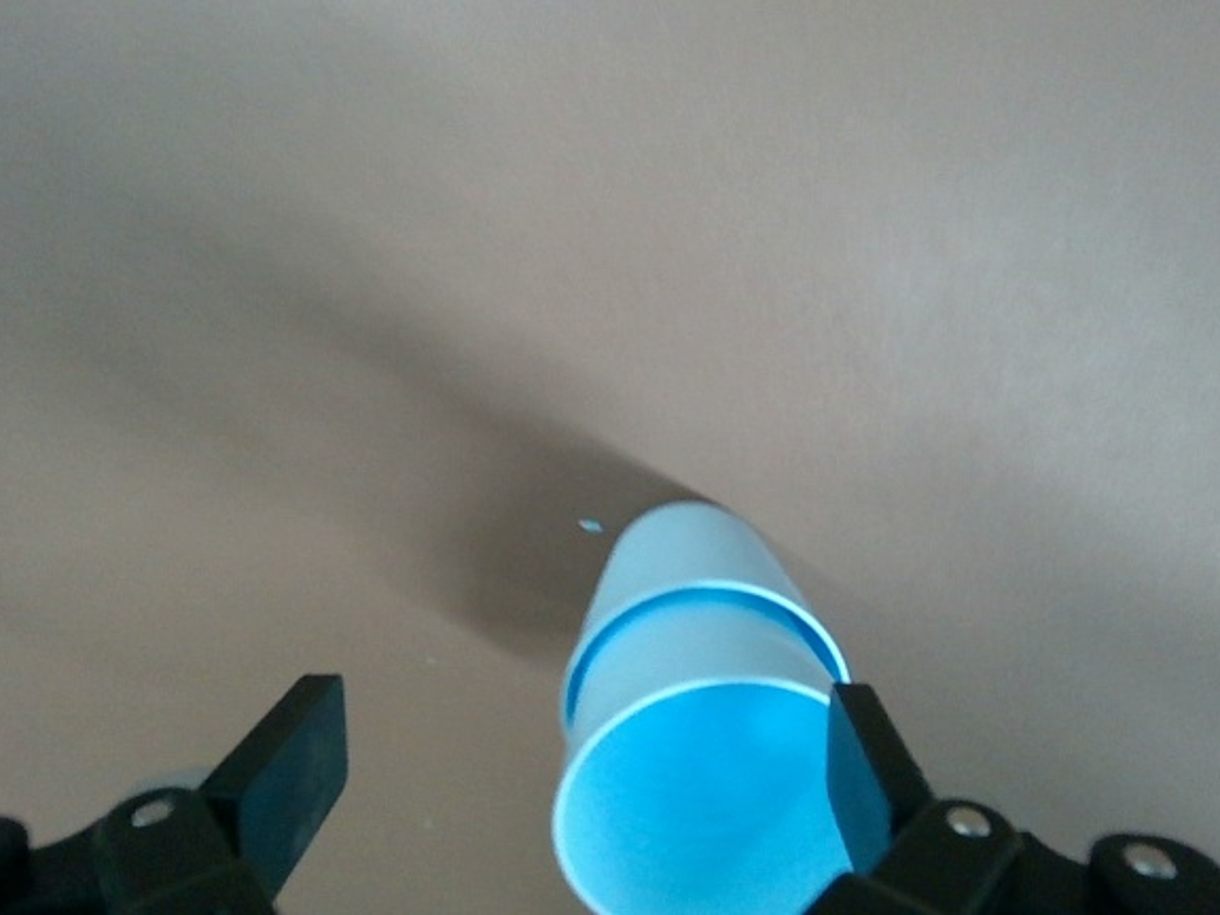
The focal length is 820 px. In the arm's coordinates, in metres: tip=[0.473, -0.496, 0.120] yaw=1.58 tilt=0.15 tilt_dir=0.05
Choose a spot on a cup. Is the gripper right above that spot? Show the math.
Cup: pixel (700, 791)
Spot straight below the gripper: (590, 706)
Gap right in the picture ≈ 0.025 m
Gap up in the picture ≈ -0.037 m
Picture right, in the arm's axes = (cos(yaw), sin(yaw)) = (cos(1.58), sin(1.58)) = (-0.009, 1.000)
Picture up, in the arm's axes = (-sin(yaw), cos(yaw)) = (-1.000, -0.009)
Move = gap right · picture right + gap up · picture up = 0.025 · (-0.009, 1.000) + (-0.037) · (-1.000, -0.009) = (0.037, 0.025) m
Target = tip + move = (0.473, -0.496) + (0.037, 0.025) = (0.510, -0.471) m
Distance to move = √(0.037² + 0.025²) = 0.045 m
Lined up (within 0.02 m)? 0.045 ≥ 0.02, so no
